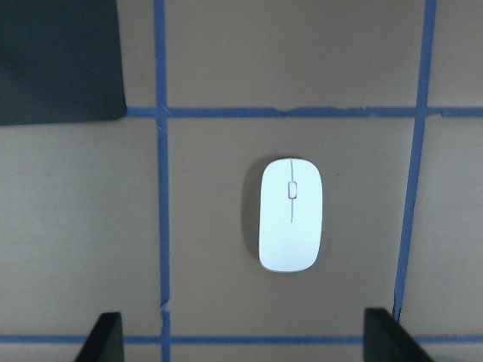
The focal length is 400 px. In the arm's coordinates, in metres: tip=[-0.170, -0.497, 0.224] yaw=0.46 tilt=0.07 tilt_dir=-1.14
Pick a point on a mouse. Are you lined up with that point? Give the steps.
Mouse: pixel (291, 188)
Spot straight below the gripper: (225, 197)
Error right in the picture ≈ 0.059 m
Error up in the picture ≈ 0.012 m
Picture right, in the arm's axes = (cos(yaw), sin(yaw)) = (cos(0.46), sin(0.46)) = (0.896, 0.444)
Picture up, in the arm's axes = (-sin(yaw), cos(yaw)) = (-0.444, 0.896)
Move = error right · picture right + error up · picture up = 0.059 · (0.896, 0.444) + 0.012 · (-0.444, 0.896) = (0.048, 0.037) m
New position = tip + move = (-0.170, -0.497) + (0.048, 0.037) = (-0.122, -0.460) m
Distance to move = √(0.048² + 0.037²) = 0.061 m
Lined up (within 0.02 m)? 0.061 ≥ 0.02, so no
